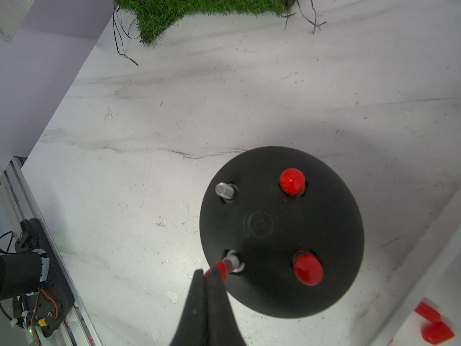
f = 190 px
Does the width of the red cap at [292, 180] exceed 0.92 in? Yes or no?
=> no
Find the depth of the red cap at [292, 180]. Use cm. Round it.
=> about 10 cm
